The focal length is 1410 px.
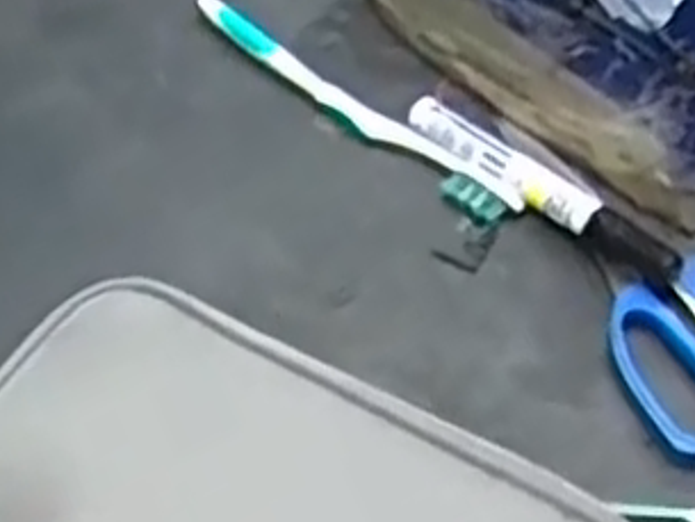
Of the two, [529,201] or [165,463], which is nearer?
[165,463]

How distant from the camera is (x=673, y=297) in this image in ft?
1.77

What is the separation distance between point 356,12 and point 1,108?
0.543 ft

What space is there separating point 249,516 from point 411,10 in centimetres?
28.7

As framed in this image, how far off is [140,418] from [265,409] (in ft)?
0.12

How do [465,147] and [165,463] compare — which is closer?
[165,463]

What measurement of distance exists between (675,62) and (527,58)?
0.244ft

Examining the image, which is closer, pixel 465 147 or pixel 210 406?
pixel 210 406

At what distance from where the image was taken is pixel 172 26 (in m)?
0.64

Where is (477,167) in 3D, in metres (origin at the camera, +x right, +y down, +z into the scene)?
(0.053, -0.038, 0.576)

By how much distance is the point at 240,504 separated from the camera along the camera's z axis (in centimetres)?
41.2

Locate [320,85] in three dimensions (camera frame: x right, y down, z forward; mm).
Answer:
(-12, -75, 607)

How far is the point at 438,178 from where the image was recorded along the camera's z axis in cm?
58.3

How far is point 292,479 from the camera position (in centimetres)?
41.5

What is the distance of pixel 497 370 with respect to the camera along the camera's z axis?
53.4 cm

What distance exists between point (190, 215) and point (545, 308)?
0.15 meters

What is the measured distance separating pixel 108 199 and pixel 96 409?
16.8 cm

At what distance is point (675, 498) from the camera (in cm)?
49.5

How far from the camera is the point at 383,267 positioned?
0.56 metres

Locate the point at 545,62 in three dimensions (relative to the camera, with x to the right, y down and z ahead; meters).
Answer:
(0.080, -0.080, 0.574)

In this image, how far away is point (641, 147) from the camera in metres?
0.56
